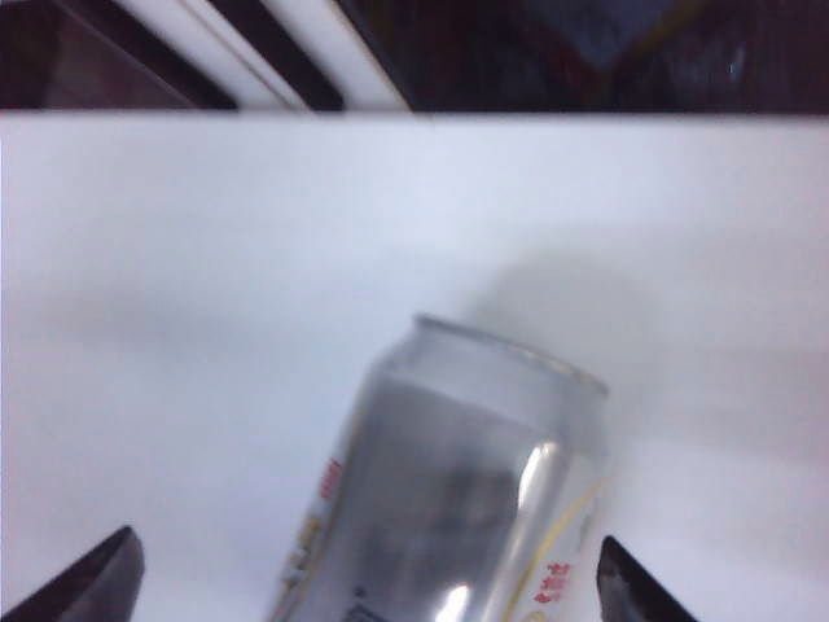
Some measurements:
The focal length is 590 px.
right of the claw: the can located at (x=454, y=504)?
yes

How far ahead of the fingertips is the can located at (x=454, y=504), measured along the gripper's pointing direction? No need to be exact. Write numbers in words.
two centimetres

